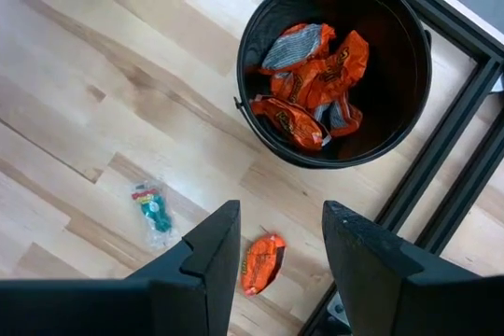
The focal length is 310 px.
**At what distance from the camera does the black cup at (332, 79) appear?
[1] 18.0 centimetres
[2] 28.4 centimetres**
[2]

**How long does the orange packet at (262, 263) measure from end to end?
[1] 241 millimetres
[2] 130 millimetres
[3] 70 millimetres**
[3]

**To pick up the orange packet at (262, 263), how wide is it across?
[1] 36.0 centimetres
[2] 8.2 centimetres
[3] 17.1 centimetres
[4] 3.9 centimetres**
[4]

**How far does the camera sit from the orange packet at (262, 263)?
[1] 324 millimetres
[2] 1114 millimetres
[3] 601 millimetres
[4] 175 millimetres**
[1]

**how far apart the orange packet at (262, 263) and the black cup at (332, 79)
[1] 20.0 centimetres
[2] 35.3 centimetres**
[1]

